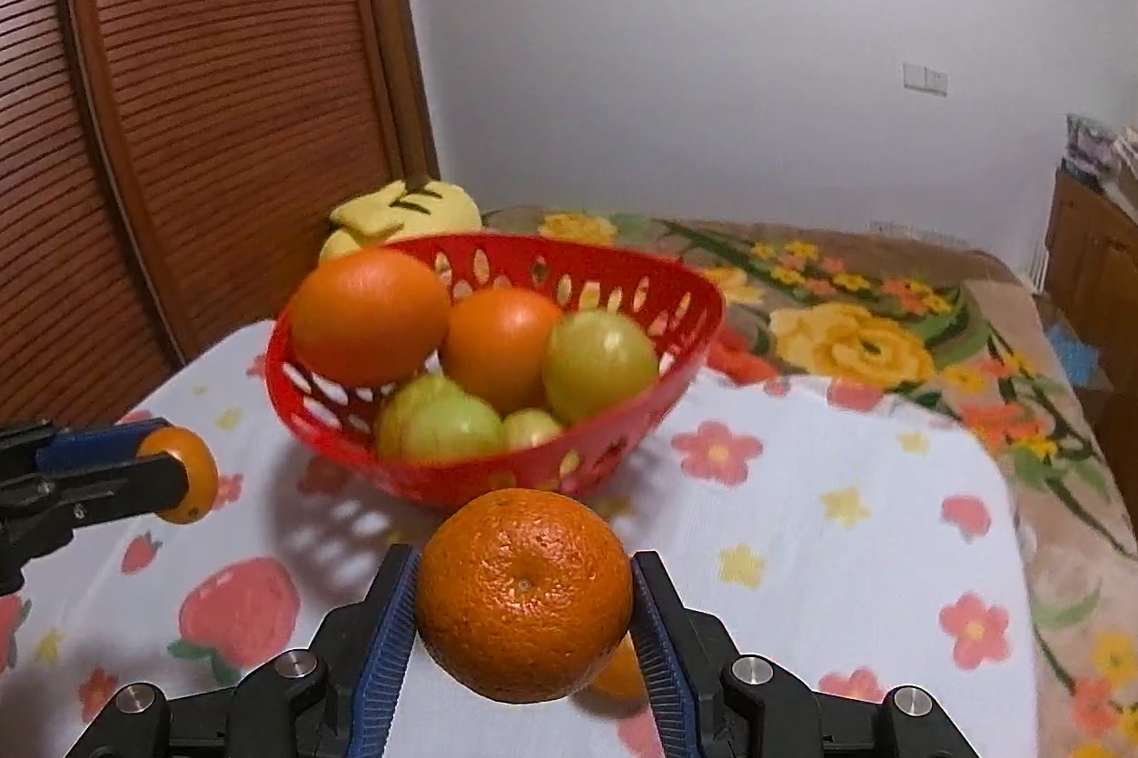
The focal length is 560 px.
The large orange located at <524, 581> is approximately 1.6in in width.
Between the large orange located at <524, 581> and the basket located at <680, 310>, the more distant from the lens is the basket.
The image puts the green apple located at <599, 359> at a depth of 10.4in.
